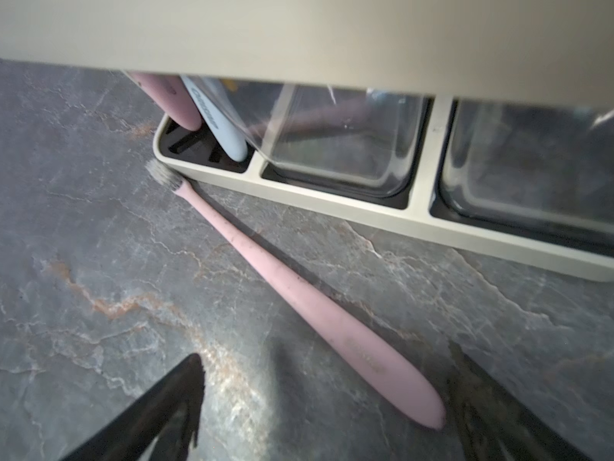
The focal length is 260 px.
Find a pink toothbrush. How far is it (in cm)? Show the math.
Pixel: (292, 287)
Endpoints: (178, 187), (444, 421)
Size in pixels = sqrt((444 - 178)^2 + (421 - 187)^2) = 354 px
True size ≈ 16.7 cm
Distance = focal length * true size / size in pixels = 260 * 16.7 / 354 = 12.3 cm
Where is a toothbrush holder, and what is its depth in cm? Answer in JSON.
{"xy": [353, 201], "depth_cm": 10.5}
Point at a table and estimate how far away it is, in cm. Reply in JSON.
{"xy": [73, 239], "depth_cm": 17.2}
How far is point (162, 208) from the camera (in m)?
0.158
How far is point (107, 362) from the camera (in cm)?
13.9
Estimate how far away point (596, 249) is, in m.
0.082
